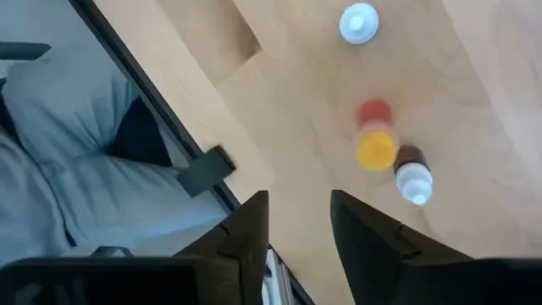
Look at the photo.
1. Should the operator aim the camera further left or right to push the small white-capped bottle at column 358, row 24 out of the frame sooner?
left
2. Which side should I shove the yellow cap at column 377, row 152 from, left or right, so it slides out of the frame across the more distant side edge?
right
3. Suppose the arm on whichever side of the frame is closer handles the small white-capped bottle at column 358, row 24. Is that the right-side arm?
yes
